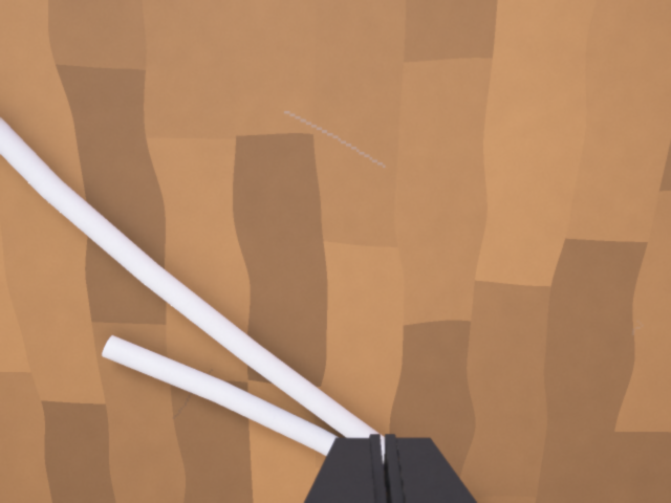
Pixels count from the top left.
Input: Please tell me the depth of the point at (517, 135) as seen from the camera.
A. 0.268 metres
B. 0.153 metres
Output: B. 0.153 metres
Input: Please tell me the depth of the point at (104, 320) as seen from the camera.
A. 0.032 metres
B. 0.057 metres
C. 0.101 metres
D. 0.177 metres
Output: D. 0.177 metres
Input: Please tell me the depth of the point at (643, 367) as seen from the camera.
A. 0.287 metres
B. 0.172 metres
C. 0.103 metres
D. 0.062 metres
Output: B. 0.172 metres
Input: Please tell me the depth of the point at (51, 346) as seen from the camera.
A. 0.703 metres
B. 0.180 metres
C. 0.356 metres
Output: B. 0.180 metres
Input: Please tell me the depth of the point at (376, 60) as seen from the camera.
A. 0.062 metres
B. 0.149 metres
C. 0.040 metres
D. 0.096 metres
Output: B. 0.149 metres
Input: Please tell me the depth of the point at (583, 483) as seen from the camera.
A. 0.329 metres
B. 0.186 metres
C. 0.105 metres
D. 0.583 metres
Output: B. 0.186 metres
